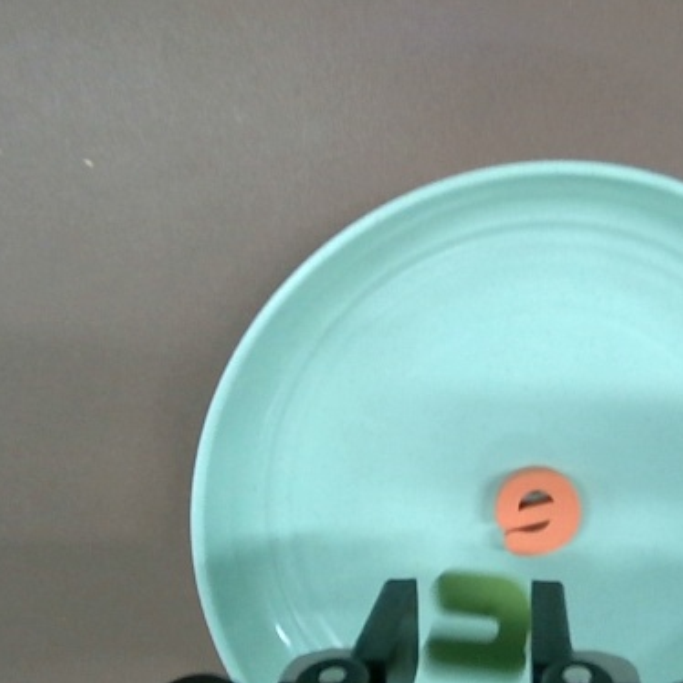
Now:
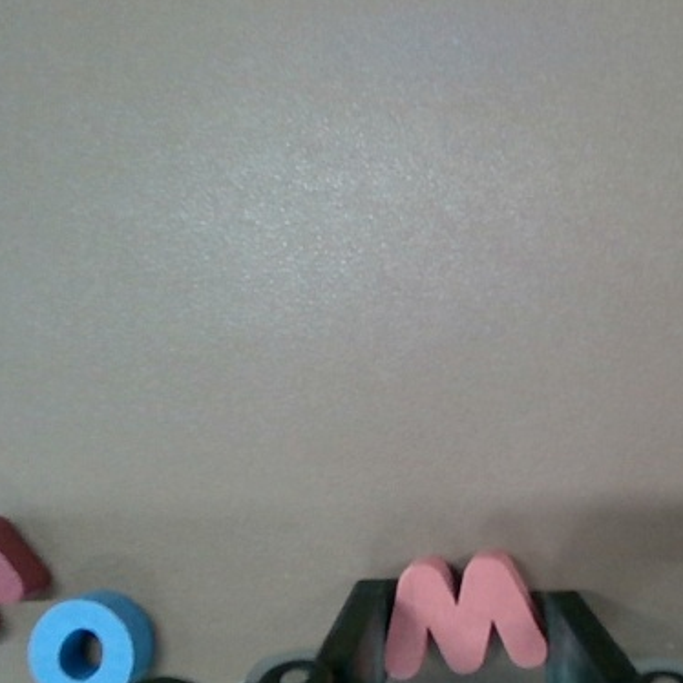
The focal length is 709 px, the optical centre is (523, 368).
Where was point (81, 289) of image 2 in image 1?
out of view
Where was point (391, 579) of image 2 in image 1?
on the gripper
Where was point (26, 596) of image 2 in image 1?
out of view
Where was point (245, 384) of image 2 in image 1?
out of view
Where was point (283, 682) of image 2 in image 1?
on the gripper
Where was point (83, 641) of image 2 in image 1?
out of view
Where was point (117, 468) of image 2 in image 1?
out of view
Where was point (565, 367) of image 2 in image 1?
out of view
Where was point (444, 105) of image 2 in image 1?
out of view
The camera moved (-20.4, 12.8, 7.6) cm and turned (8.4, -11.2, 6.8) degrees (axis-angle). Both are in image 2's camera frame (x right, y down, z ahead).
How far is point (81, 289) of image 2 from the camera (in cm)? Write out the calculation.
Match in image 1: out of view, so can't triangulate
Depth by eye ≈ 16.8 cm
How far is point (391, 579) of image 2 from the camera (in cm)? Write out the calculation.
Match in image 1: it moves with the camera, so can't triangulate
Depth by eye ≈ 15.6 cm
